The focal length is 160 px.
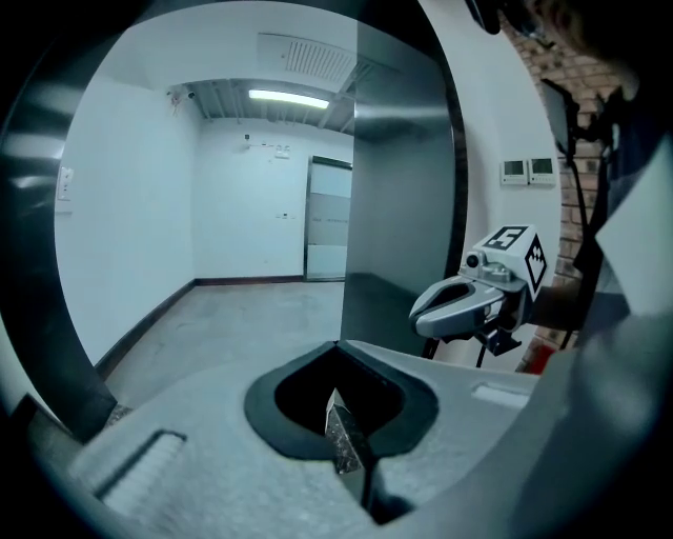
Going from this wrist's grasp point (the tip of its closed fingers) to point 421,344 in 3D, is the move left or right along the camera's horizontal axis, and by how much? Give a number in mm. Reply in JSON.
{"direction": "right", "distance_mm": 176}

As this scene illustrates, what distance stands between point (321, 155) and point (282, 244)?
1.967 m

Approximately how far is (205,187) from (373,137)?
3212mm

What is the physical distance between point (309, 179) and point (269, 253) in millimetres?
1613

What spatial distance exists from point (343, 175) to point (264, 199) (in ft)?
5.457

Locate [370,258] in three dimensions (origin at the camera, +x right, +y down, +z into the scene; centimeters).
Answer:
(10.8, -2.2, 48.8)

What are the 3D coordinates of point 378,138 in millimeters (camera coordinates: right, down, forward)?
(130, -394, 407)

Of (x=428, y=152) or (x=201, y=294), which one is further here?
(x=201, y=294)

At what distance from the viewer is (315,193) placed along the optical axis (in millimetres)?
2956

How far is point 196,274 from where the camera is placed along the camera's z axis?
237.1 cm

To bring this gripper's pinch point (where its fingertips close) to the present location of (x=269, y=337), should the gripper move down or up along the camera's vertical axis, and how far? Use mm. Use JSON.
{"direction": "down", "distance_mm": 674}

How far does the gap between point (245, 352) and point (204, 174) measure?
3060 millimetres

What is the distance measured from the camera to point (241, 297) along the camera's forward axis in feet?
7.254

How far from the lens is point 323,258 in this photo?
3224mm

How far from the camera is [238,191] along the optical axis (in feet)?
8.047

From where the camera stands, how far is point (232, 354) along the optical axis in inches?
44.97

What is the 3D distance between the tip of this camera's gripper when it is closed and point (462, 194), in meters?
0.306

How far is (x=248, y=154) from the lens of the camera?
2.384 metres

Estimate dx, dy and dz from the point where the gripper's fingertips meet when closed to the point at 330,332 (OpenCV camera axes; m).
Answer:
(-0.067, 0.674, 1.545)

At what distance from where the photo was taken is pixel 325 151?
2.833 meters

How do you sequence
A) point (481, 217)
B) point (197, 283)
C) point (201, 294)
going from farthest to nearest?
1. point (197, 283)
2. point (201, 294)
3. point (481, 217)

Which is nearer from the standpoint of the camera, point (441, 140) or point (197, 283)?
point (441, 140)

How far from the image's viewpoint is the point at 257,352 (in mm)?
1235

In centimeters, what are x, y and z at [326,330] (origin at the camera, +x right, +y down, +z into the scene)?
(-10.7, 72.0, 169.3)

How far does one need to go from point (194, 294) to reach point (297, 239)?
204.1cm

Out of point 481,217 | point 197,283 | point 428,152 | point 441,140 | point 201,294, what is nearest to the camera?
point 441,140

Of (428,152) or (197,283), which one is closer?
(428,152)
